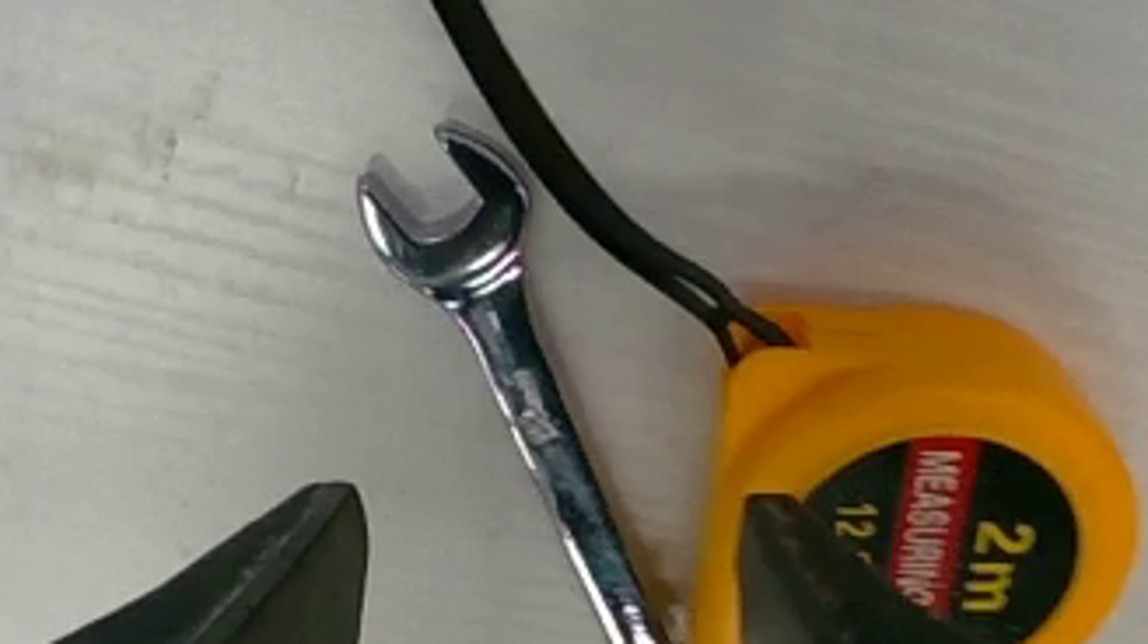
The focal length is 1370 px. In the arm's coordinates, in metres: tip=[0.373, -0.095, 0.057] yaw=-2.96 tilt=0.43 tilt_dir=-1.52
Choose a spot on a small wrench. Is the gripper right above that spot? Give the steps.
Small wrench: pixel (561, 481)
Spot straight below the gripper: (542, 366)
Gap right in the picture ≈ 0.002 m
Gap up in the picture ≈ -0.018 m
Picture right, in the arm's axes = (cos(yaw), sin(yaw)) = (cos(-2.96), sin(-2.96)) = (-0.984, -0.181)
Picture up, in the arm's axes = (-sin(yaw), cos(yaw)) = (0.181, -0.984)
Move = gap right * picture right + gap up * picture up = 0.002 * (-0.984, -0.181) + (-0.018) * (0.181, -0.984) = (-0.005, 0.017) m
Goal = tip + move = (0.373, -0.095) + (-0.005, 0.017) = (0.368, -0.078) m
Distance to move = sqrt((-0.005)^2 + 0.017^2) = 0.018 m
Lined up (within 0.02 m)? 0.018 < 0.02, so yes
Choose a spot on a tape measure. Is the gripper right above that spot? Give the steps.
Tape measure: pixel (964, 516)
Spot straight below the gripper: (542, 366)
Gap right in the picture ≈ 0.053 m
Gap up in the picture ≈ -0.013 m
Picture right, in the arm's axes = (cos(yaw), sin(yaw)) = (cos(-2.96), sin(-2.96)) = (-0.984, -0.181)
Picture up, in the arm's axes = (-sin(yaw), cos(yaw)) = (0.181, -0.984)
Move = gap right * picture right + gap up * picture up = 0.053 * (-0.984, -0.181) + (-0.013) * (0.181, -0.984) = (-0.055, 0.003) m
Goal = tip + move = (0.373, -0.095) + (-0.055, 0.003) = (0.318, -0.092) m
Distance to move = sqrt((-0.055)^2 + 0.003^2) = 0.055 m
Lined up (within 0.02 m)? 0.055 >= 0.02, so no
